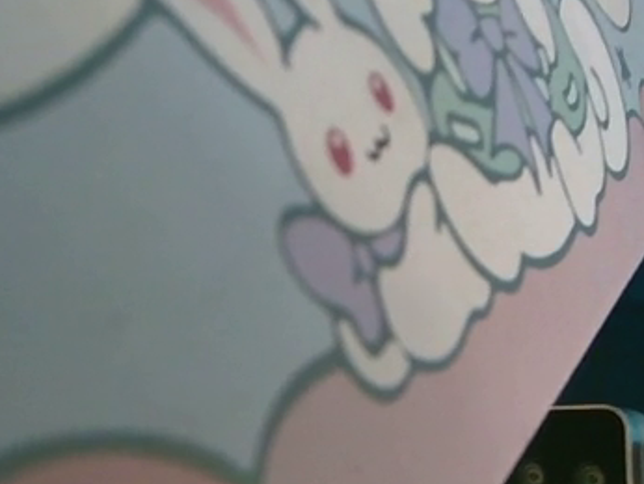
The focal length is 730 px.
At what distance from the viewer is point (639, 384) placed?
1.893 feet

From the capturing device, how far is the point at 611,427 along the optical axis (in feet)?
0.663

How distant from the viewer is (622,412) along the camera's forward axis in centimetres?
20.3

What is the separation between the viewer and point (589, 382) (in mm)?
590

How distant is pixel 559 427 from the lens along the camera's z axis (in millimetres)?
210
